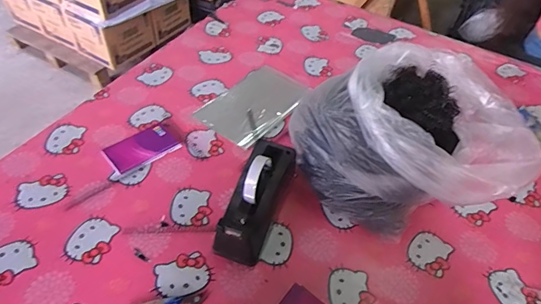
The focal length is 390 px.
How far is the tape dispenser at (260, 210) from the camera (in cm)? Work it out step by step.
Opposite edges: (277, 144), (230, 260)
Physical size ≈ 21.3 cm
Size in pixels = √((277 - 230)² + (260 - 144)²) = 125 px
Depth = focal length · physical size / size in pixels = 390 · 21.3 / 125 = 66.5 cm
